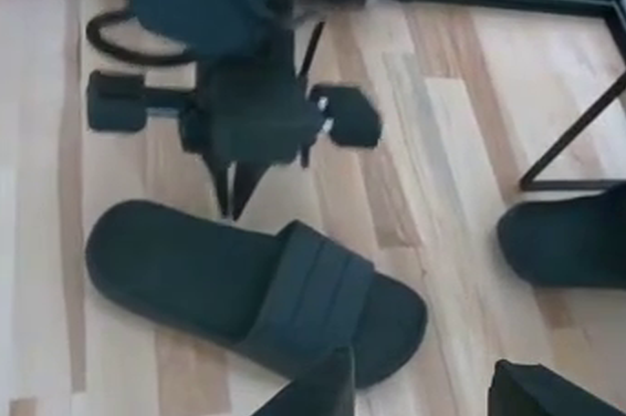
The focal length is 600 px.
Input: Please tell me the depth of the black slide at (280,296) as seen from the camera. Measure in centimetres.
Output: roughly 40.2 cm
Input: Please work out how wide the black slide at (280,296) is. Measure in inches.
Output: roughly 3.6 in
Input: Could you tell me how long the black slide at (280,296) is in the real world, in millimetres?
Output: roughly 241 mm
